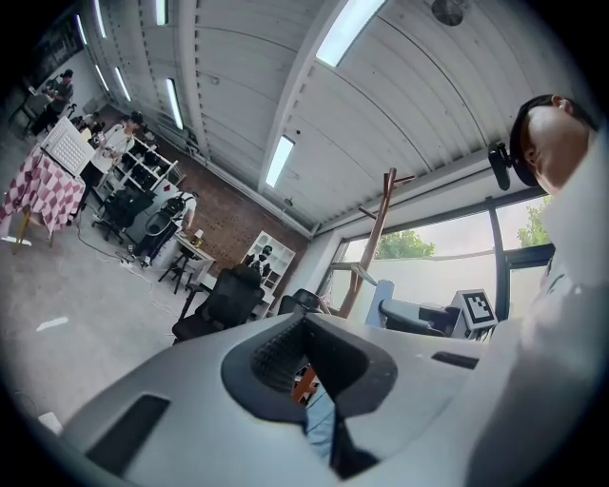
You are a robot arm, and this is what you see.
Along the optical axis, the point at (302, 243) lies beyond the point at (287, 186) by 93 centimeters.
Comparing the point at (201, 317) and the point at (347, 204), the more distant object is the point at (347, 204).
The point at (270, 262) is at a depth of 340 centimeters.
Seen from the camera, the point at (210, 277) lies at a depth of 304 centimeters.
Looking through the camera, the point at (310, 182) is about 261 centimeters away.
